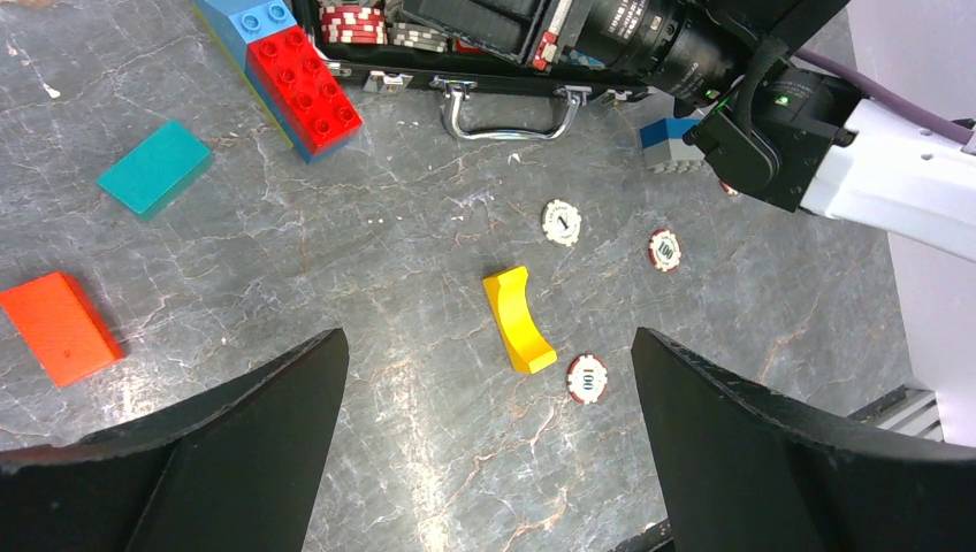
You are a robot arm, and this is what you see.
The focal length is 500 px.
est. distance the orange block located at 48,307 to the yellow curved block located at 530,351: 276 mm
the teal block located at 167,161 max extent: 50 mm
far object the yellow curved block located at 530,351 vs the teal block located at 167,161: the yellow curved block
estimated depth of the orange block located at 48,307: 235 mm
